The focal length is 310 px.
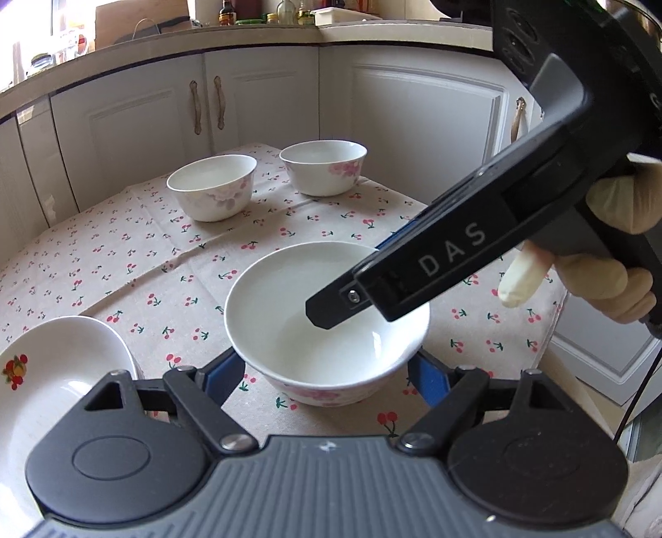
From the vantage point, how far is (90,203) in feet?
1.768

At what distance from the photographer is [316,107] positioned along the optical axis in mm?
870

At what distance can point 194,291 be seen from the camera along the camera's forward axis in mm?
247

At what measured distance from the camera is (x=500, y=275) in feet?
0.841

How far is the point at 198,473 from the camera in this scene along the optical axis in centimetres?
4.9

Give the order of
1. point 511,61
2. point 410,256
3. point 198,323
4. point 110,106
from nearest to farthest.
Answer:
point 410,256 < point 511,61 < point 198,323 < point 110,106

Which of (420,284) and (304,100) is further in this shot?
(304,100)

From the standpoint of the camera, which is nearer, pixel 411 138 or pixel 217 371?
pixel 217 371

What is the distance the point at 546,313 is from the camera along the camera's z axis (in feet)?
0.707

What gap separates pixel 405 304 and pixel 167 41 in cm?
71.1

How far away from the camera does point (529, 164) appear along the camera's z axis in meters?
0.065

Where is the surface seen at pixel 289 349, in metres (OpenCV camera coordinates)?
(-0.022, 0.040, 0.170)

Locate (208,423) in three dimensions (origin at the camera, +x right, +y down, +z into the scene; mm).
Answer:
(-30, 36, 66)

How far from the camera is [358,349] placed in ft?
0.564

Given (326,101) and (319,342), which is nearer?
(319,342)

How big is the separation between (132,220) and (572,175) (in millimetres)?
447

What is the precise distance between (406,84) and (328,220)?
55.2 centimetres

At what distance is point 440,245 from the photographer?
0.269 feet

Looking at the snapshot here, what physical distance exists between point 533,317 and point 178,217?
0.397 meters

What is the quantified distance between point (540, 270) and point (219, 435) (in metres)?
0.128

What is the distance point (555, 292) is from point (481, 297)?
3.45 inches

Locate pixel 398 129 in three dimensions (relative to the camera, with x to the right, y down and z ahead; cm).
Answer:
(18.5, -39.0, 72.9)

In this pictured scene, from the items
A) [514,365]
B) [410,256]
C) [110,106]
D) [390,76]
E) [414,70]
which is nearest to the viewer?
[410,256]
